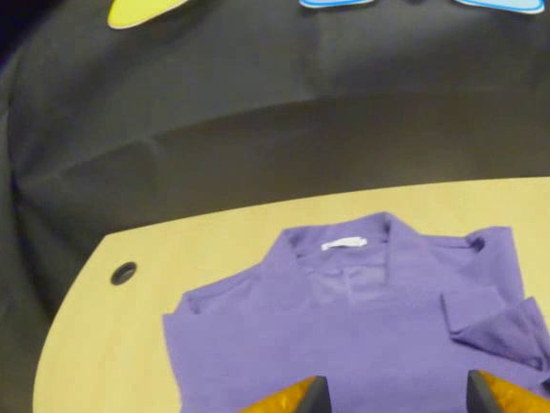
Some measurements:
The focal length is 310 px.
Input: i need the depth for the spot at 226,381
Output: 8 inches
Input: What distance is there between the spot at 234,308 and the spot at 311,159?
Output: 12 inches
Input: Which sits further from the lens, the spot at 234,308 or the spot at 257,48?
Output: the spot at 257,48
